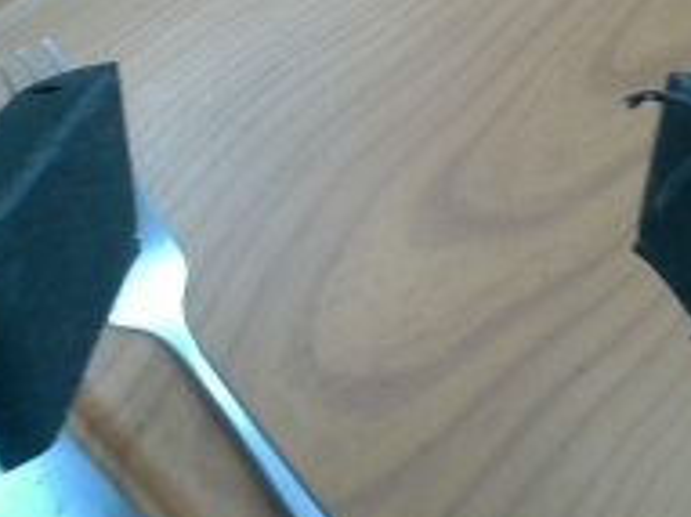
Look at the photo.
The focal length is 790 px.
1. Estimate the distance that separates the fork seen at column 175, row 305 and the tray seen at column 508, row 34.
Options: 121 mm | 12 mm | 56 mm | 25 mm
121 mm
2. does the spot at pixel column 150, row 316 exceed 400 mm in distance from the camera
Options: No | Yes
No
3. the tray seen at column 508, row 34 further from lens than the fork seen at column 175, row 305
Options: Yes | No
Yes
4. Could you estimate how far the spot at pixel column 316, row 421 is from the camera?
Options: 114 mm | 176 mm
176 mm
5. Let me know the depth of the spot at pixel column 392, row 442.
Options: 714 mm | 179 mm | 358 mm
179 mm
6. Camera distance of the spot at pixel column 363, row 23?
Options: 208 mm | 112 mm | 386 mm | 717 mm
208 mm
